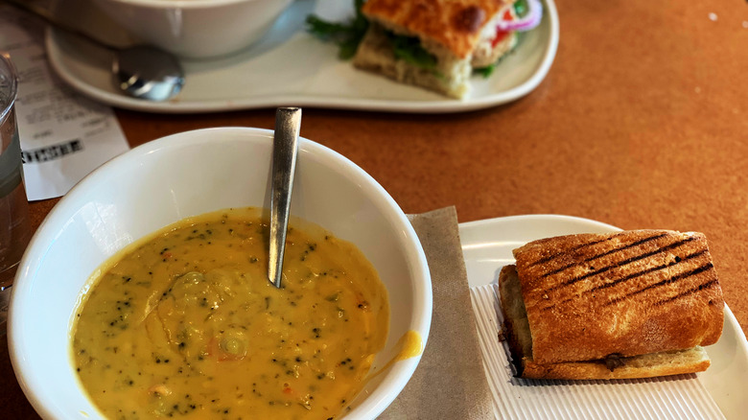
Determine the distance from the point at 494,151 to the bread roll sandwich seen at 612,305. 19.6 centimetres.
Can you tell how far the point at 494,151 is from the camera? 67.5 centimetres.
Where along the depth axis is the bread roll sandwich seen at 612,305, counting from the camera? 50.5 centimetres.
the depth at the point at 188,34? 66.0 centimetres.
How far back from the lens is the point at 596,110? 71.4 centimetres.
How far away does the point at 65,318 sit from the point where this was shot? 46.6 centimetres.
Find the distance between the point at 65,318 and the point at 596,110. 41.6 centimetres.
